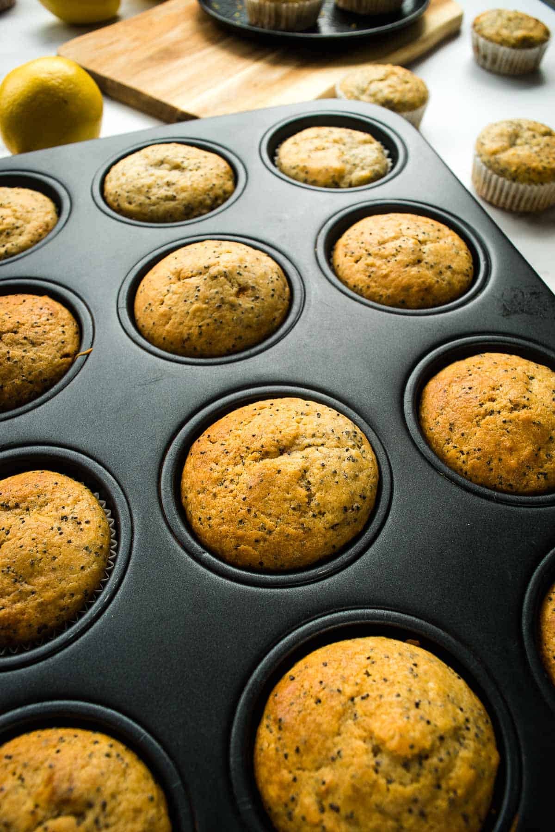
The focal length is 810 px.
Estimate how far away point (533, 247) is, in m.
0.55
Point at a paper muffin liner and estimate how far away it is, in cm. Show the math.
Pixel: (405, 113)
Opposite edges: (335, 91), (421, 116)
Span in pixels = √((421 − 335)² + (116 − 91)²) = 90 px
Real span ≈ 6.6 cm
Depth = focal length × real span ÷ span in pixels = 810 × 6.6 ÷ 90 = 59.4 cm
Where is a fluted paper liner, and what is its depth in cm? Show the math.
Pixel: (506, 57)
Opposite edges: (472, 50), (539, 62)
Span in pixels = √((539 − 472)² + (62 − 50)²) = 68 px
Real span ≈ 5.6 cm
Depth = focal length × real span ÷ span in pixels = 810 × 5.6 ÷ 68 = 66.7 cm
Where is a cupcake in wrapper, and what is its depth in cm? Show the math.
Pixel: (387, 89)
Opposite edges: (341, 78), (427, 100)
Span in pixels = √((427 − 341)² + (100 − 78)²) = 89 px
Real span ≈ 6.5 cm
Depth = focal length × real span ÷ span in pixels = 810 × 6.5 ÷ 89 = 59.2 cm
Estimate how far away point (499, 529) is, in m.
0.38
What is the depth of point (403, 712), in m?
0.34
